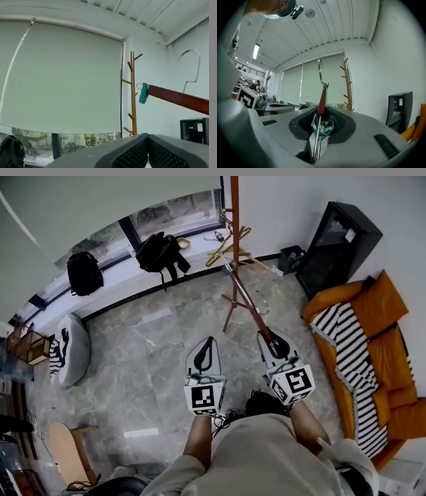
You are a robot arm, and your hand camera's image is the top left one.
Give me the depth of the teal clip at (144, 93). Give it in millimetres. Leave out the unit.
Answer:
248
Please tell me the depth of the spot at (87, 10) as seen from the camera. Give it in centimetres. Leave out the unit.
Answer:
149.6
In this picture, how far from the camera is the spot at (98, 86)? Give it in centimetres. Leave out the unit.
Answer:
146.7
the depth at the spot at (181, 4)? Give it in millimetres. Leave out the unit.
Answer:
1000
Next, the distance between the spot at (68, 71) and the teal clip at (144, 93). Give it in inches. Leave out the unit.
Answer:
53.8
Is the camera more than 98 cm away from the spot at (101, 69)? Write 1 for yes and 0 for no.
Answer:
1
